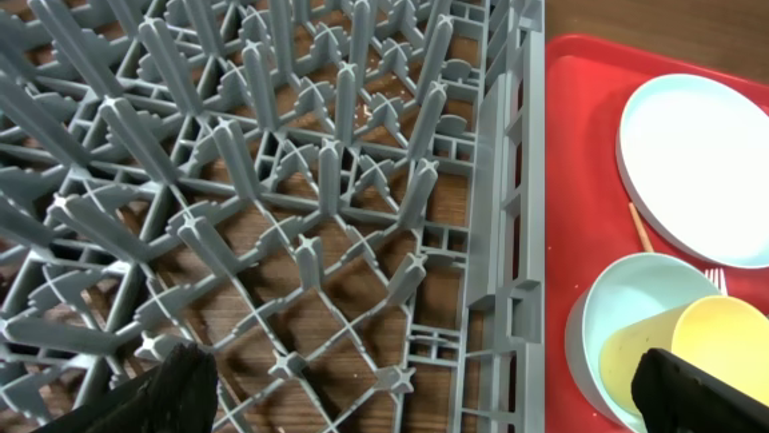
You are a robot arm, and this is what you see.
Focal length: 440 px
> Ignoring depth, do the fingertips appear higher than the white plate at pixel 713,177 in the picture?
no
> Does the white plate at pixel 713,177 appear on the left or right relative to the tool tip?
right
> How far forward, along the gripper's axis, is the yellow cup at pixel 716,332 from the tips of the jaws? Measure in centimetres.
11.8
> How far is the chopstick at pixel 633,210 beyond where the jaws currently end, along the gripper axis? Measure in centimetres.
24.9
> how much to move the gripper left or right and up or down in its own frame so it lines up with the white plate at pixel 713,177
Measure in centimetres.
right 25.5, then down 6.3
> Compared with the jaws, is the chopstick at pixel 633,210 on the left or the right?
right
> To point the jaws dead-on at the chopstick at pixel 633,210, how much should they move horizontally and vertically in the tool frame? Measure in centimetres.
right 16.8, then down 7.7
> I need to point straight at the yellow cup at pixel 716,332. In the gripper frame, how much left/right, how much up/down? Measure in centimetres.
right 16.2, then down 9.1
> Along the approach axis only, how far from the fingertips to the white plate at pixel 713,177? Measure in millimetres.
291
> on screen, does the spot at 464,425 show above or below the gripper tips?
below
